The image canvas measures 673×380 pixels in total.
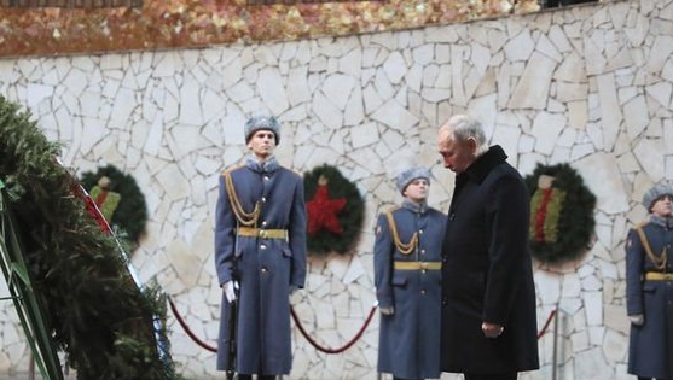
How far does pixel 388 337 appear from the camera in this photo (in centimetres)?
1054

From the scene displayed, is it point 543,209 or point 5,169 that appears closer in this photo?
point 5,169

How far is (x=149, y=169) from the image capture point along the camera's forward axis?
15050mm

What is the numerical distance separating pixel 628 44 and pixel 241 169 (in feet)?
17.0

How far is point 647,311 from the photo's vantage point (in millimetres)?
10666

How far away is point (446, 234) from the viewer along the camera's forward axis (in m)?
6.07

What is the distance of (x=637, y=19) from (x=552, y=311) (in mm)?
2570

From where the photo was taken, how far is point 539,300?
13.2 metres

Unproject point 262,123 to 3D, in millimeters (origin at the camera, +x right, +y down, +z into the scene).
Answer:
(-424, -382, 8707)

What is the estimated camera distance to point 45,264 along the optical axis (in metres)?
4.90

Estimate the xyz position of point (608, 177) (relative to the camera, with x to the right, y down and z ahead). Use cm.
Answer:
(230, -10, 1286)

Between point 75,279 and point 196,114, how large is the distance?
33.4 feet

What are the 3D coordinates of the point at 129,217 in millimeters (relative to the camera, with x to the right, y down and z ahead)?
(-2025, 272, 14848)

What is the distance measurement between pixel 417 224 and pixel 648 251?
167cm

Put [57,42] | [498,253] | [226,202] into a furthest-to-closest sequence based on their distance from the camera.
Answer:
1. [57,42]
2. [226,202]
3. [498,253]

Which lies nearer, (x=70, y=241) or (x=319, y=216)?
(x=70, y=241)

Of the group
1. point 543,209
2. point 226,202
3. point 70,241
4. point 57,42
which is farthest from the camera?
point 57,42

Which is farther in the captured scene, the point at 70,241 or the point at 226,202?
the point at 226,202

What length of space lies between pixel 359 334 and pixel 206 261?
8.87 feet

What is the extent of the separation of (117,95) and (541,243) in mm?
4749

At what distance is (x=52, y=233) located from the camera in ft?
16.0

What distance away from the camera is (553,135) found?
1322 cm

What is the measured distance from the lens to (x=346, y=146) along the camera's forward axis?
14.3 meters
